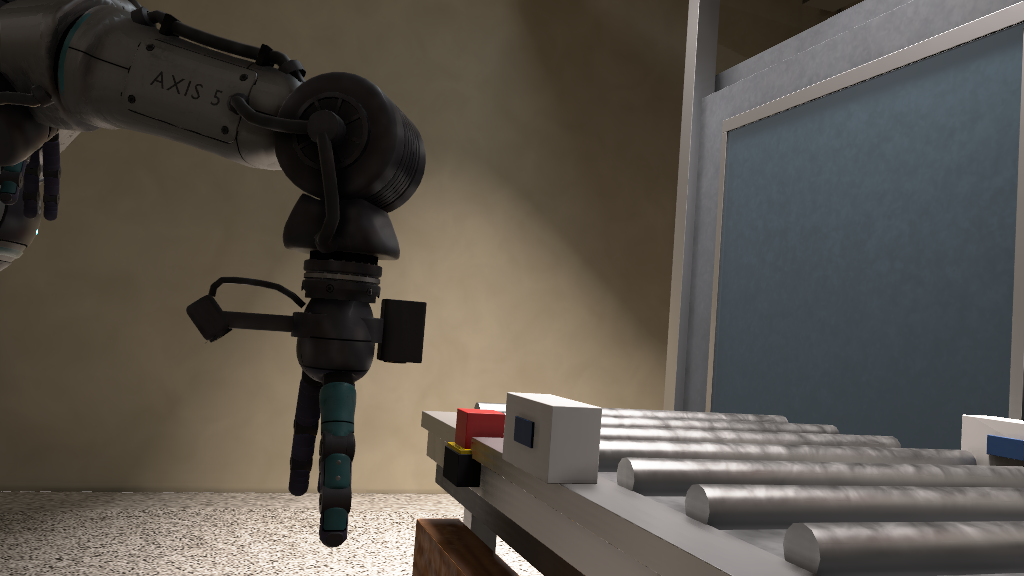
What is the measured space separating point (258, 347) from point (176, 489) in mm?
1065

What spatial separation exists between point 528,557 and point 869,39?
7.519 feet

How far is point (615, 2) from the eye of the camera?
646.6 cm

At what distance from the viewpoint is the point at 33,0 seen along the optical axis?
1.351 feet

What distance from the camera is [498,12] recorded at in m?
6.139

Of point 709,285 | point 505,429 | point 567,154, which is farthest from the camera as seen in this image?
point 567,154

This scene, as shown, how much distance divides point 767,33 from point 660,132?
141.5 centimetres

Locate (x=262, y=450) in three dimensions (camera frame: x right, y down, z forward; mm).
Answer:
(-1714, 1117, 5485)

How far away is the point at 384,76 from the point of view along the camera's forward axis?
5.838m

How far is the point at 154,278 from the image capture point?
529.9 centimetres

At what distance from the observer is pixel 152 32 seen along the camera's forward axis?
401mm

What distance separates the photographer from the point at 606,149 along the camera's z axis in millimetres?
6400

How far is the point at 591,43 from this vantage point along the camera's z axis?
6386mm

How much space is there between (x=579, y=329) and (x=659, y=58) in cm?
234.2

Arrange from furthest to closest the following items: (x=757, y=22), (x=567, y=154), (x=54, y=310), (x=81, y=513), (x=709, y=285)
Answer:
(x=757, y=22)
(x=567, y=154)
(x=54, y=310)
(x=81, y=513)
(x=709, y=285)

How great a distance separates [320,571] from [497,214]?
10.028 feet

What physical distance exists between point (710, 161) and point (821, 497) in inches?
109.78

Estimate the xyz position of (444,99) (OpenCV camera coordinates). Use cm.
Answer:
(-50.6, -141.2, 597.9)

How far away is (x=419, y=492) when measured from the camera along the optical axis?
5828 millimetres

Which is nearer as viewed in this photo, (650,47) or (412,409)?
(412,409)

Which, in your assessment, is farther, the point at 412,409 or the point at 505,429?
the point at 412,409

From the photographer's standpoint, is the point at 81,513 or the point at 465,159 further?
the point at 465,159

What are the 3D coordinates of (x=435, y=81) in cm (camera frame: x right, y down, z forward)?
(-57.1, -154.2, 596.1)
